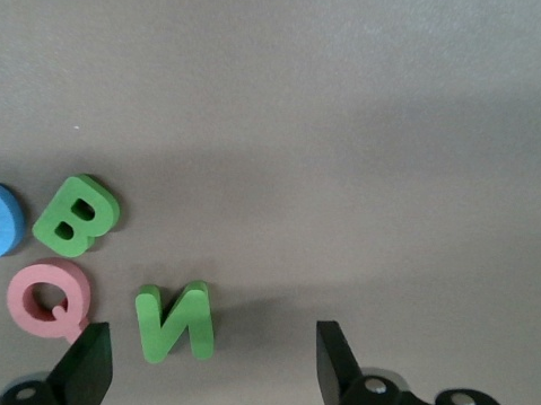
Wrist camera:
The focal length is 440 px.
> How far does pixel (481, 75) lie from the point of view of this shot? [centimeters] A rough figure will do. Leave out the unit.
17
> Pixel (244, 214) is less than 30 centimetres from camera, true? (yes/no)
Yes.
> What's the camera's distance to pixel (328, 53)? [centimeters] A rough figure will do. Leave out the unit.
17
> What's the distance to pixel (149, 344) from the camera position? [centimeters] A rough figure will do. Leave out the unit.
18
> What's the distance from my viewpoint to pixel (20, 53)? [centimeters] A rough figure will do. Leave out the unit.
16
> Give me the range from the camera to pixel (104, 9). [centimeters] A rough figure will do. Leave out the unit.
16
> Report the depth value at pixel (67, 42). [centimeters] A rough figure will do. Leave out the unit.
16
